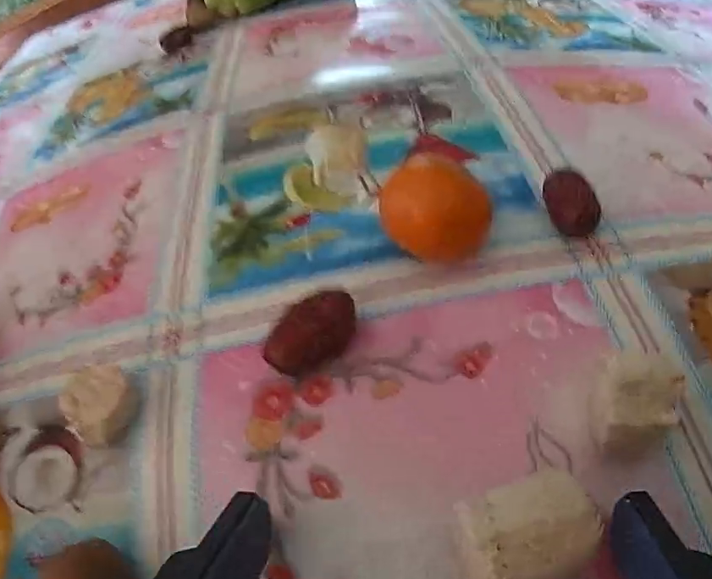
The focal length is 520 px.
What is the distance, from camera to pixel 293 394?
14.4 cm

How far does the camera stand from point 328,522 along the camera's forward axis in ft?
0.388

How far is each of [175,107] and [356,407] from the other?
227mm

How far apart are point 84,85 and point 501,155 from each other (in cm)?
33.4

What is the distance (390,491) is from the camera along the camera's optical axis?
0.121 meters

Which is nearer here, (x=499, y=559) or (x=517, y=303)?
(x=499, y=559)

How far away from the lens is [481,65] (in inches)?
10.32

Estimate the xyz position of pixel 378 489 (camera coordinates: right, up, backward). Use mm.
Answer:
(5, -49, -122)

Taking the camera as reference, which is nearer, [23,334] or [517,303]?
[517,303]

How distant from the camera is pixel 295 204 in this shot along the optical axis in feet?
0.658

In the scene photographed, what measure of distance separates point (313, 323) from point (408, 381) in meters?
0.031

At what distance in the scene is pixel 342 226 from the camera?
0.616 ft

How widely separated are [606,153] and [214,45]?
0.922 ft

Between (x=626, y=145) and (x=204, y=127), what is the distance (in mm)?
204

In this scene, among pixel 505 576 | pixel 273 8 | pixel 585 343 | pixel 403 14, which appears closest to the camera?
pixel 505 576

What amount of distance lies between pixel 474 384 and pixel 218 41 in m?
0.326

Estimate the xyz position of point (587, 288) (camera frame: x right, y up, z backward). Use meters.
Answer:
(0.073, 0.002, -0.154)

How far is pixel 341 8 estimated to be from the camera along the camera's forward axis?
1.161 feet

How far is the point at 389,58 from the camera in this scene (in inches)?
10.93

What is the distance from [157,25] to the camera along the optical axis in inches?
16.29

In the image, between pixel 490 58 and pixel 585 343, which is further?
pixel 490 58

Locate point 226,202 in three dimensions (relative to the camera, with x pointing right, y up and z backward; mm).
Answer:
(-54, 36, -209)

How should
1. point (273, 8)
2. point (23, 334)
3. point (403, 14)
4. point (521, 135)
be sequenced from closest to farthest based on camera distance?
point (23, 334), point (521, 135), point (403, 14), point (273, 8)
